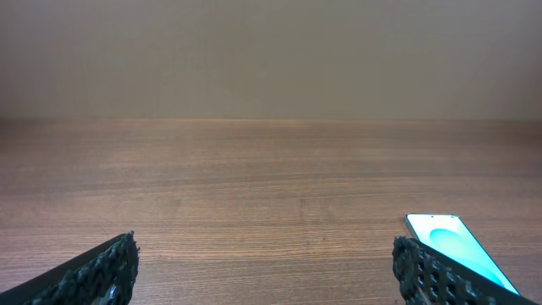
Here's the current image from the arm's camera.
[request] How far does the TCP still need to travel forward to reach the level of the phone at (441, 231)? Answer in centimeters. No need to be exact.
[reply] 19 centimeters from the fingertips.
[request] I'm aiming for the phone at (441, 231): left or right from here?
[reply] Right.
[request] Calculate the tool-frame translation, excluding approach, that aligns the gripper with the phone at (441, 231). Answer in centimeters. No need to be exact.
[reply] Move the gripper 21 centimeters right and 16 centimeters down.
